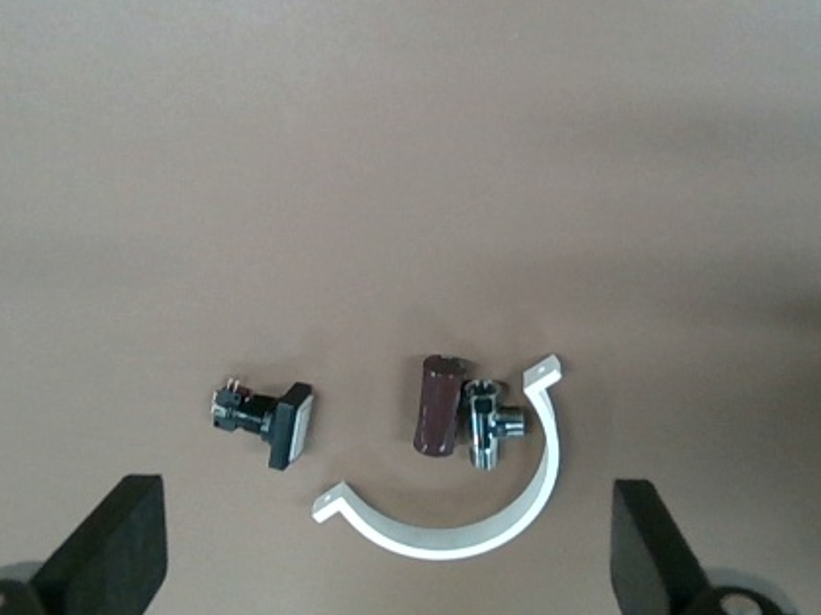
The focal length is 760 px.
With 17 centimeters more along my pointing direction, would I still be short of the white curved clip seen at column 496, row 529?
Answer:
Yes.
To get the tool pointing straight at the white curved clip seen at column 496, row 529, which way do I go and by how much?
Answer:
Right: 5.2 centimeters / down: 17.4 centimeters.
